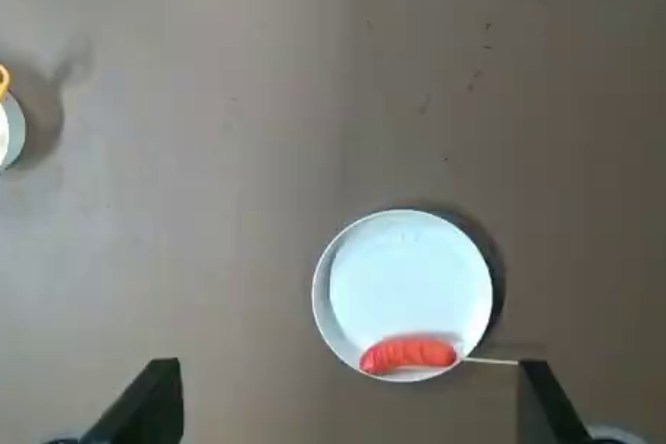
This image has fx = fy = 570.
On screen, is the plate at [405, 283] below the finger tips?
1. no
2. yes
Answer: 1
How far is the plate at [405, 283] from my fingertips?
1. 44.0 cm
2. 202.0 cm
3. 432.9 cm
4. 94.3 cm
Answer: 1
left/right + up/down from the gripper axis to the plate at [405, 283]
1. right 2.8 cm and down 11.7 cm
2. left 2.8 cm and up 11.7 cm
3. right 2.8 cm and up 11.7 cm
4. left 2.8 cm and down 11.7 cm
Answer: 1
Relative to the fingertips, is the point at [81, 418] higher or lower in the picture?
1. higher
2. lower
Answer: 2
